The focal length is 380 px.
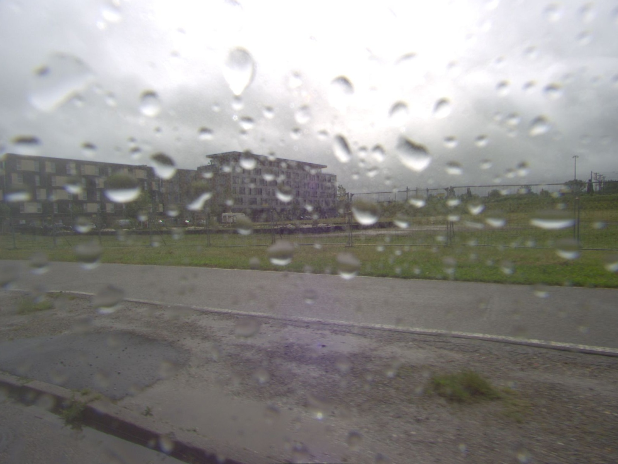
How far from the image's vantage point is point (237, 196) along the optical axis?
159 ft

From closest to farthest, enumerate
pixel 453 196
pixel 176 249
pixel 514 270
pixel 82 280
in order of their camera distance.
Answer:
pixel 514 270
pixel 82 280
pixel 453 196
pixel 176 249

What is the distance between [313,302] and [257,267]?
12.1 feet

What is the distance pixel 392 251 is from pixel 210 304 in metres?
6.71

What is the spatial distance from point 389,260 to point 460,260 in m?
1.70

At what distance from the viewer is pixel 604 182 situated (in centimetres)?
1046

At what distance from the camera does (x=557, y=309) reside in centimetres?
504

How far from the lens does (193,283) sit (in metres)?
7.99

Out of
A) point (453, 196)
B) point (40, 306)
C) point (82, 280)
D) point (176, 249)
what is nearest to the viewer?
point (40, 306)

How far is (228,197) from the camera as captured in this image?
48934mm

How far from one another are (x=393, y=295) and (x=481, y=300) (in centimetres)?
133

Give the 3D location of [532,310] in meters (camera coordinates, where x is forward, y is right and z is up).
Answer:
(4.98, 2.95, -0.99)

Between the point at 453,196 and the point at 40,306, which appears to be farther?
the point at 453,196

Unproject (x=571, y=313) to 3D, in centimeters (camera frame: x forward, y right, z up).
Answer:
(477, 332, -100)

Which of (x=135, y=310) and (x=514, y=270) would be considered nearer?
(x=135, y=310)

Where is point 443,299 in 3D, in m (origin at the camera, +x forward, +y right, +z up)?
(5.73, 2.05, -0.99)

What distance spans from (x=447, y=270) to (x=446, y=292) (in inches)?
74.7

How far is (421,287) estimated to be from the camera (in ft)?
21.7

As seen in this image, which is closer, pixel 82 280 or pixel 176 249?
pixel 82 280

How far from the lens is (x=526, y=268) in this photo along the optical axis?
7.77m

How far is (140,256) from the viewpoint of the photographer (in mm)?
12782

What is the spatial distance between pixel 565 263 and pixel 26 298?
415 inches

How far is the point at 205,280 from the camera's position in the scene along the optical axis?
27.1 ft
